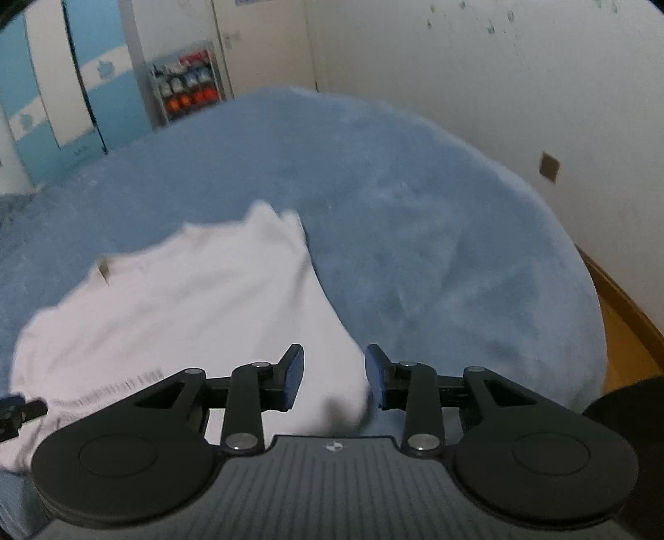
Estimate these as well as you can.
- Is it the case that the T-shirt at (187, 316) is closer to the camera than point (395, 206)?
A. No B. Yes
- B
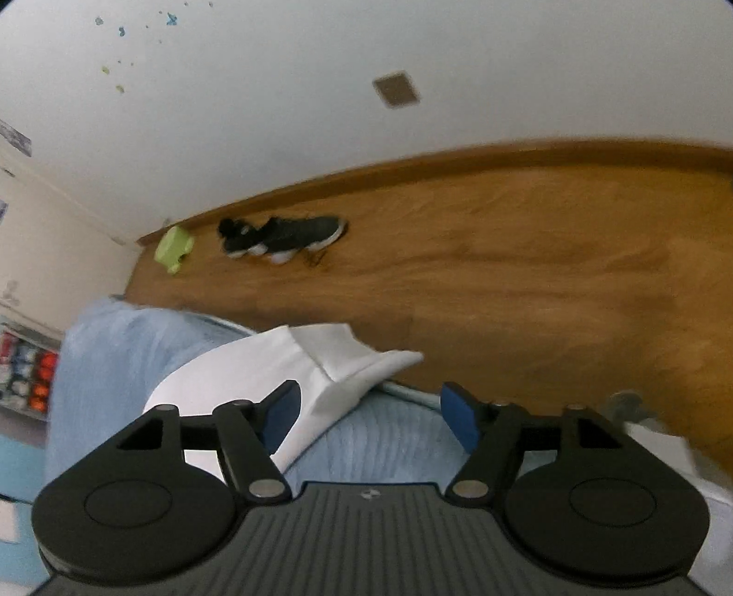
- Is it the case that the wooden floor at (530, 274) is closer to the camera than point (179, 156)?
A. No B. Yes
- B
